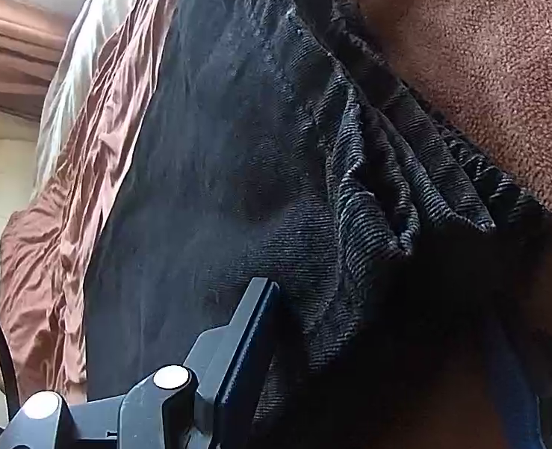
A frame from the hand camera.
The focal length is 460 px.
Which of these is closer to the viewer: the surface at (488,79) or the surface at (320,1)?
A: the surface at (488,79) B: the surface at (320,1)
A

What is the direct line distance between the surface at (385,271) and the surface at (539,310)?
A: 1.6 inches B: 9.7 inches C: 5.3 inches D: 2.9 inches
A

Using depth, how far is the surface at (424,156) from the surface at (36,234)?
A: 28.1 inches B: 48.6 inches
B

